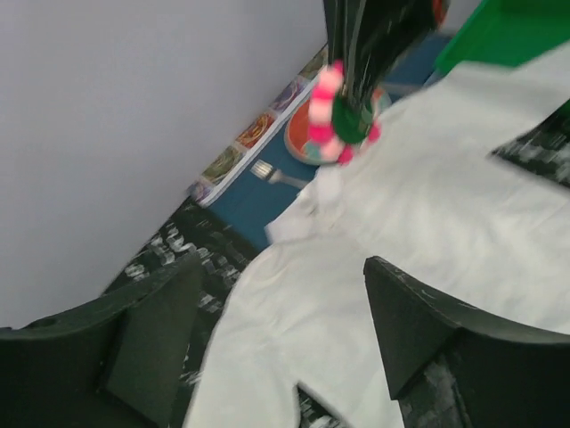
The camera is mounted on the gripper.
Tell me the distance from the camera to the point at (499,133).
565mm

camera to the point at (419,292) distance pls
103mm

Which one is closer to the lens, the point at (97,294) or the point at (94,362), in this image?
The point at (94,362)

